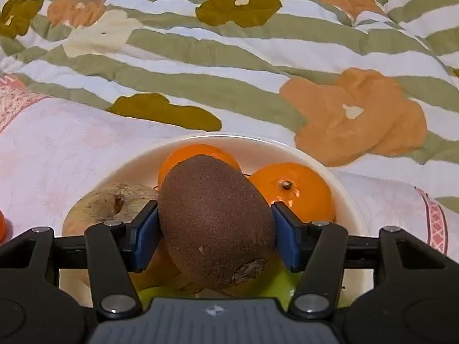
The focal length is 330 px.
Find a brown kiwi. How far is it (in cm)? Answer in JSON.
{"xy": [217, 224], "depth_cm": 11.5}
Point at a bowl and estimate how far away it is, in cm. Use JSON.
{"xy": [253, 154], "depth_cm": 23.8}
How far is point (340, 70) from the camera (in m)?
0.63
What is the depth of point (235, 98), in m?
0.61
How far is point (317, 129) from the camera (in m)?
0.54
